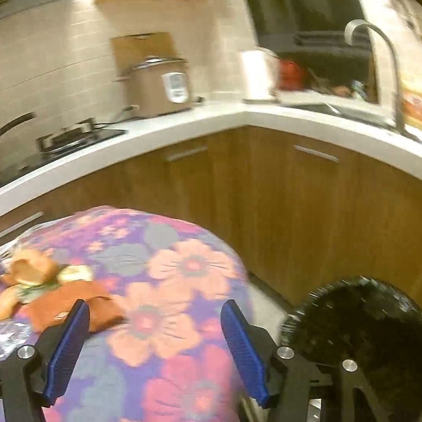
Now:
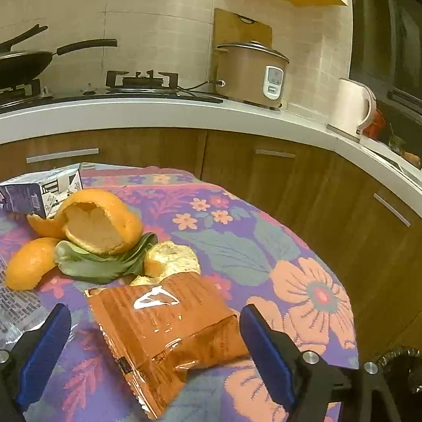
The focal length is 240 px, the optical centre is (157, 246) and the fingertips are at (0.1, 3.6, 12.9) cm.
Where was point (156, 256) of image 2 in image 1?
[64, 277]
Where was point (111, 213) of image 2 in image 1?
[33, 261]
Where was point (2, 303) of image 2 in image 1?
out of view
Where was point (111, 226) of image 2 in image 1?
[35, 268]
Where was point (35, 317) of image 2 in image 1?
[10, 328]
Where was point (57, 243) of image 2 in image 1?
[17, 287]
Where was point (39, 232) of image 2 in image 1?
[7, 284]
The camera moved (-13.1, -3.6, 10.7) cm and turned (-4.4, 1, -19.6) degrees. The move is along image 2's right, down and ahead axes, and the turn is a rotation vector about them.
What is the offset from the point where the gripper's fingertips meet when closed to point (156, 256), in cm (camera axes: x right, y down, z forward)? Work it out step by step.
Same point in image 1: (64, 277)
Lens distortion: too large to triangulate
Estimated depth ≈ 19.6 cm
Right of the camera = (x - centre x) · depth / focal length = (156 - 157) · 19.6 / 240 = -0.1 cm
Down from the camera = (y - centre y) · depth / focal length = (256 - 246) · 19.6 / 240 = 0.8 cm
Offset = (right, down, depth) - fingertips = (-0.1, 0.8, 19.6) - (0.1, 3.6, 12.9) = (-0.2, -2.8, 6.7) cm
Between the fingers? no
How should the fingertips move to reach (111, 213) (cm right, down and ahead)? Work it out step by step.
Same point in image 1: (33, 261)
Lens distortion: too large to triangulate
Estimated depth ≈ 18.4 cm
Right of the camera = (x - centre x) · depth / focal length = (111 - 157) · 18.4 / 240 = -3.5 cm
Down from the camera = (y - centre y) · depth / focal length = (213 - 246) · 18.4 / 240 = -2.5 cm
Offset = (right, down, depth) - fingertips = (-3.5, -2.5, 18.4) - (0.1, 3.6, 12.9) = (-3.6, -6.1, 5.5) cm
Between the fingers? no
